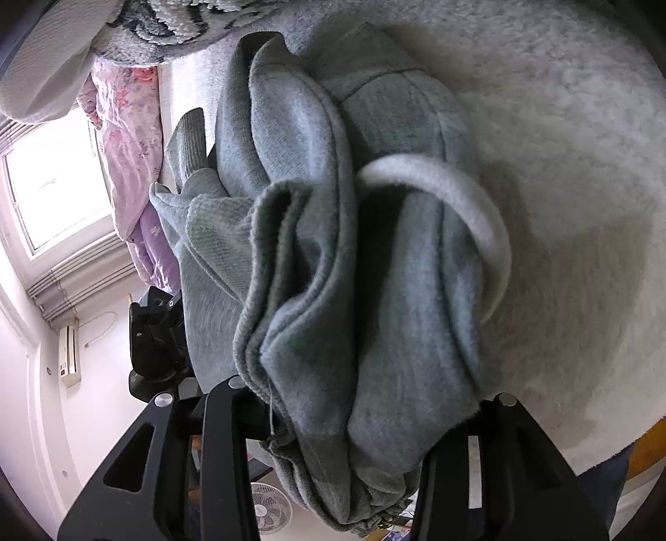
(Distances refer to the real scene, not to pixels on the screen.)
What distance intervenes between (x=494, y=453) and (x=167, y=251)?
34.16 inches

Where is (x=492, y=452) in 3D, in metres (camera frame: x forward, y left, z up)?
(0.057, -0.053, -0.059)

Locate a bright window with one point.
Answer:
[54,183]

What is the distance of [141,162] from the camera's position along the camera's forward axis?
423mm

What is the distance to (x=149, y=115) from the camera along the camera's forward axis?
36.1cm

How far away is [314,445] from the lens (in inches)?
2.97

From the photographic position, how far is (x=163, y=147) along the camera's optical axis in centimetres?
41.8

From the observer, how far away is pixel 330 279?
0.234 ft

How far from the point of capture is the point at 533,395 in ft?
0.395

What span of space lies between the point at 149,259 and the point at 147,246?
13.0 centimetres

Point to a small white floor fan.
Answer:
(271,509)

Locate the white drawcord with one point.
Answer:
[458, 199]

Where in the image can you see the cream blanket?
(561, 166)

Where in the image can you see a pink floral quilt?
(128,137)

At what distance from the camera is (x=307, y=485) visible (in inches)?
3.21

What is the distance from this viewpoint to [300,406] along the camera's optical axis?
76 millimetres

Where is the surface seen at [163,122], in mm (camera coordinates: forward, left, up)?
(391, 359, 319)
